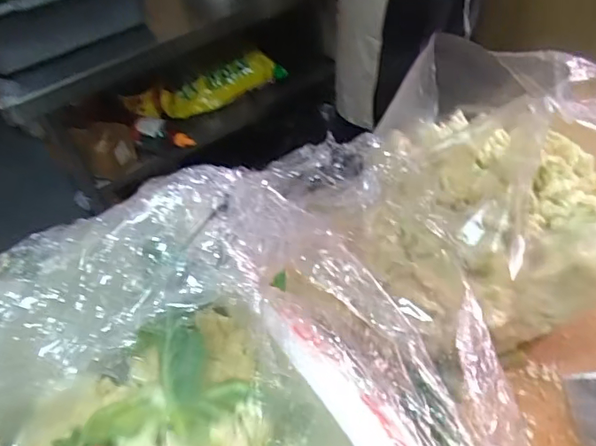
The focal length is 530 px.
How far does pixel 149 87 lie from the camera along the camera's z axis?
1.345 m

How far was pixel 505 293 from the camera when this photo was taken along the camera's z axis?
21.57 inches

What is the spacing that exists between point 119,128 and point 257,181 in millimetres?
895

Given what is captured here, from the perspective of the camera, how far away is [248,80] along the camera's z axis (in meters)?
1.385

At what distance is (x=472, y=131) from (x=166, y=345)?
38.0cm

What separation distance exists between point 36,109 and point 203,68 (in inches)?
18.55

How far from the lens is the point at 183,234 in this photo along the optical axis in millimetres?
427

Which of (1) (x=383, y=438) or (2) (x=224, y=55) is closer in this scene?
(1) (x=383, y=438)

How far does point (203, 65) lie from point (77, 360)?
109.1cm

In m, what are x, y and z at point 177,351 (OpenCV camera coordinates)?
(-0.087, 0.093, 0.386)

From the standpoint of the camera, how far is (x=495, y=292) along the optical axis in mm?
545

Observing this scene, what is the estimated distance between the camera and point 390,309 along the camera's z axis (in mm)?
447

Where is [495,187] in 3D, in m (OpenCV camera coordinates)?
(0.217, -0.039, 0.586)

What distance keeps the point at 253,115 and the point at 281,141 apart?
148mm

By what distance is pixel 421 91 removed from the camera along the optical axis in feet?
2.001

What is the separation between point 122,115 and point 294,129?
54.3cm

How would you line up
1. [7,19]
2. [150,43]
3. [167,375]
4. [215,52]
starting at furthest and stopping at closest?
[215,52] > [150,43] > [7,19] > [167,375]

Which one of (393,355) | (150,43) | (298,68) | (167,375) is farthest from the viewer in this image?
(298,68)

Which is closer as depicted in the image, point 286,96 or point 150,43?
point 150,43

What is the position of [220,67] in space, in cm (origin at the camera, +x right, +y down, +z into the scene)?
(-20.1, -40.1, 137.6)

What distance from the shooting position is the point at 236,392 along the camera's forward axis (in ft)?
1.511

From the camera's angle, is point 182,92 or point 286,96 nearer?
point 182,92

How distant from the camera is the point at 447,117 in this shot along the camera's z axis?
700mm
